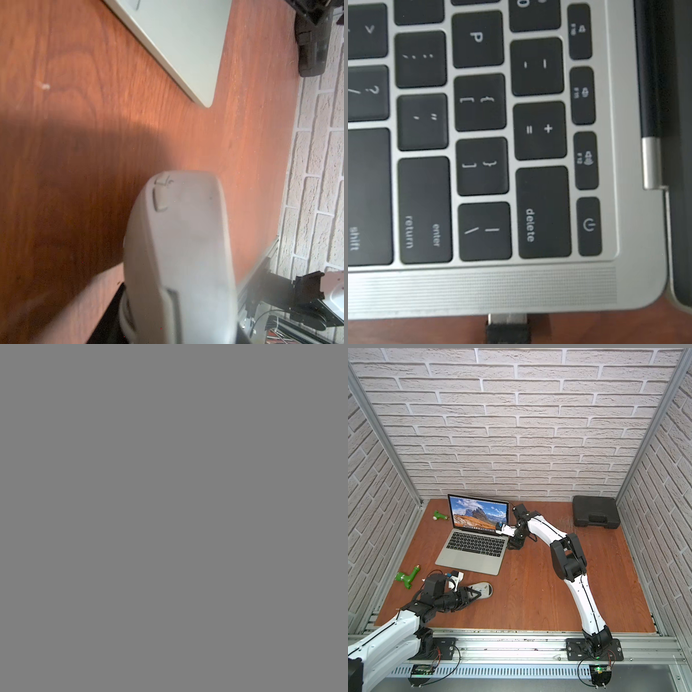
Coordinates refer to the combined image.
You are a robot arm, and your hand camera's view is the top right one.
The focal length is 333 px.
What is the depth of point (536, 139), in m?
0.107
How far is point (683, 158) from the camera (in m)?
0.095
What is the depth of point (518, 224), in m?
0.107
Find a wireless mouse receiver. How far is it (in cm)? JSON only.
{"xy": [509, 332], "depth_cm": 10.7}
